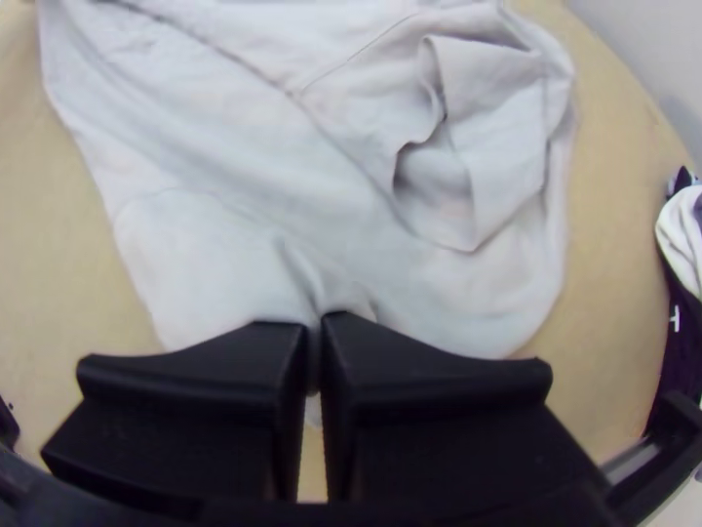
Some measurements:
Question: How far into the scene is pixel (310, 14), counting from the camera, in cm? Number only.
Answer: 18.9

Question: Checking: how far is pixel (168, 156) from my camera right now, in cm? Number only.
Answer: 17.8

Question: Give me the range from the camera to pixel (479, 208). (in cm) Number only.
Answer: 17.1

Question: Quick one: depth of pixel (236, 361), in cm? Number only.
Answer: 5.3

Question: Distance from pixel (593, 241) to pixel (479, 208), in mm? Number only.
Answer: 135

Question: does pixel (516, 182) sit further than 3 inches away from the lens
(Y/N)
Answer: Y

